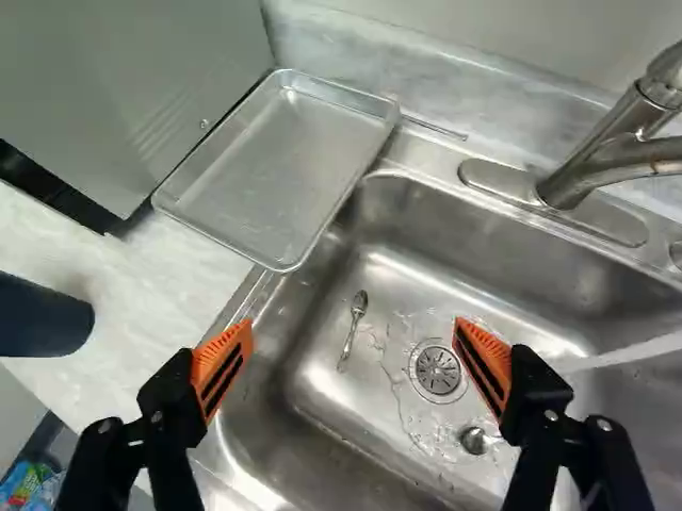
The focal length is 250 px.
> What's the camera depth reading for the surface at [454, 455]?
17.0 in
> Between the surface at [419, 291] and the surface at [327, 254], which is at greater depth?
the surface at [419, 291]
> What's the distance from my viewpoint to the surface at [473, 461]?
16.8 in
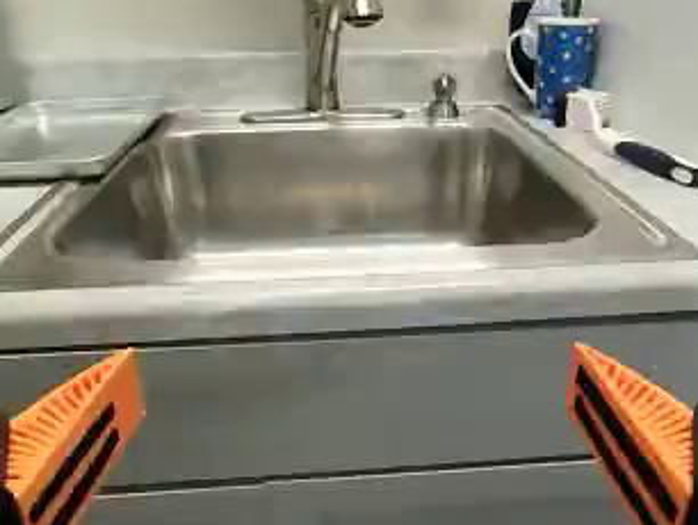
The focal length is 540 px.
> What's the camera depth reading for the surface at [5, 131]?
30.8 in
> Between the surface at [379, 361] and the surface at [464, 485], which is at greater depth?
the surface at [464, 485]
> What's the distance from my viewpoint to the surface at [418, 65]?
36.3 in
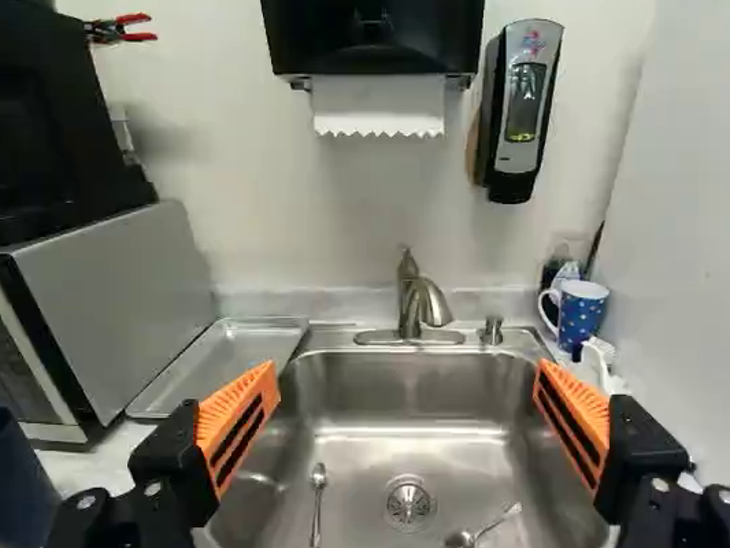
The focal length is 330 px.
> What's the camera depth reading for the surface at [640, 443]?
3.9 in
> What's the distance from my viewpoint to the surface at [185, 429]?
5.0 in
